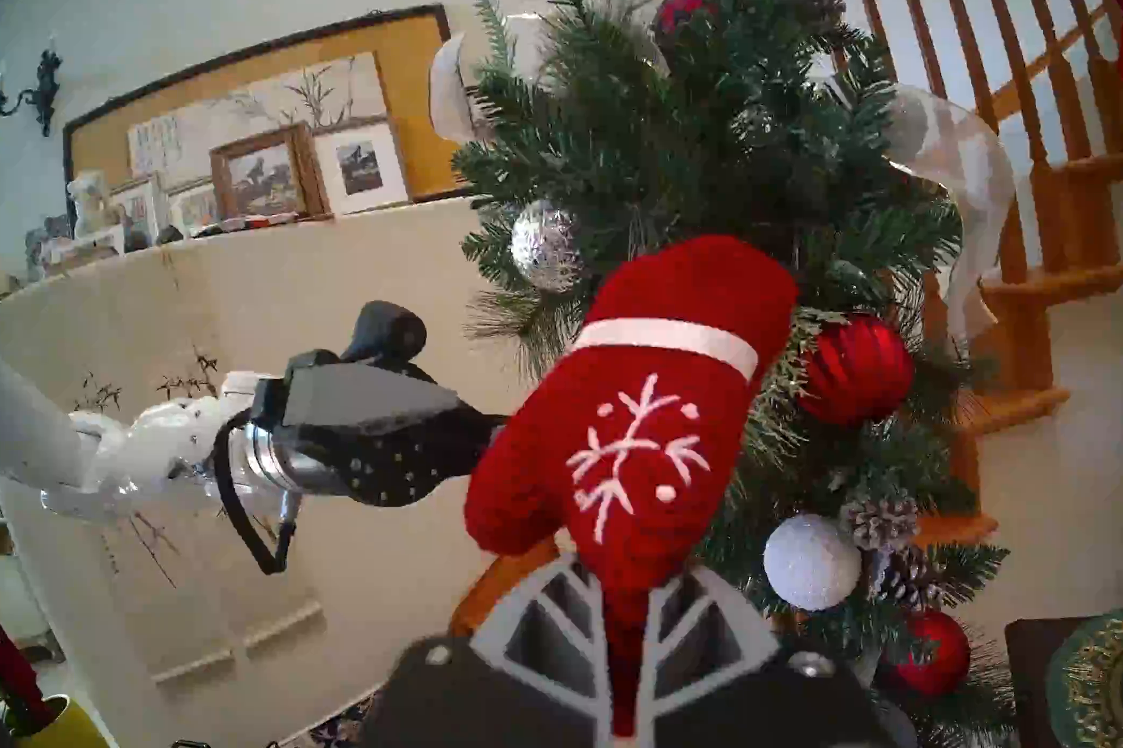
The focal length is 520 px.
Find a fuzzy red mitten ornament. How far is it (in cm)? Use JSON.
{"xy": [623, 443], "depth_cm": 10.5}
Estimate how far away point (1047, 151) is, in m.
0.801
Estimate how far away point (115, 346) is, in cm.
106.7
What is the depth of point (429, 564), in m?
1.626
